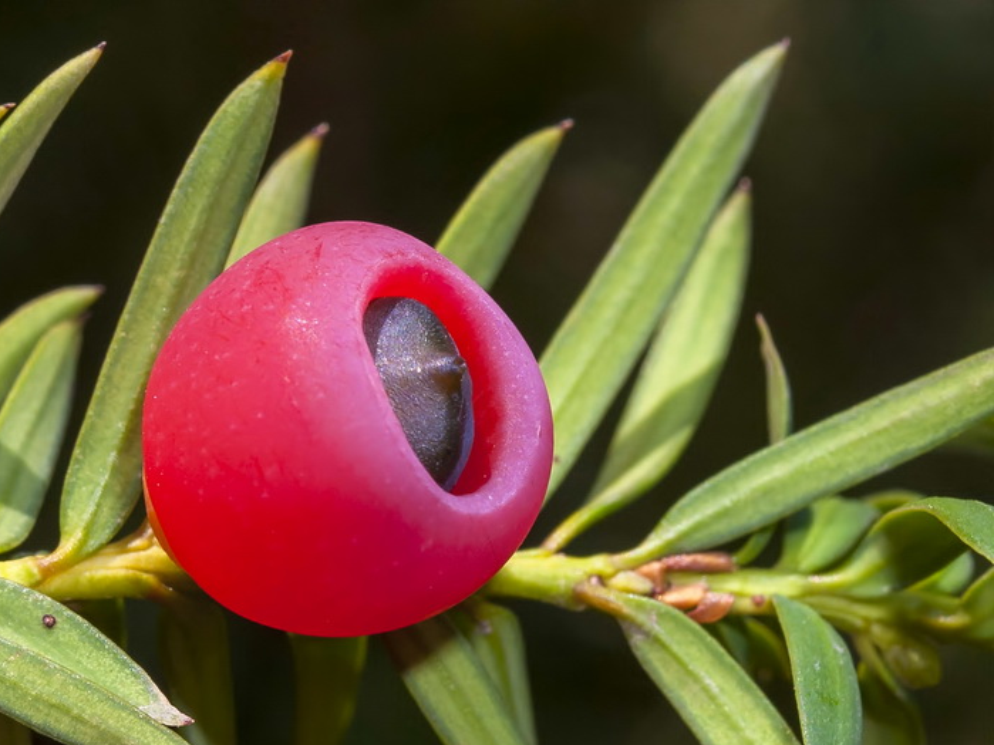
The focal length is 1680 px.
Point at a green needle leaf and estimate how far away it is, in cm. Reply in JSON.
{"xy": [161, 306], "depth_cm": 4.7}
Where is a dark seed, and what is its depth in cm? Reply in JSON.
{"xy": [423, 383], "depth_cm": 4.0}
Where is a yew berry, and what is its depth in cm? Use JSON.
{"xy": [344, 432], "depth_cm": 3.8}
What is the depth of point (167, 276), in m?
0.047
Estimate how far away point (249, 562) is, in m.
0.040
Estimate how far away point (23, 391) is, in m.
0.051
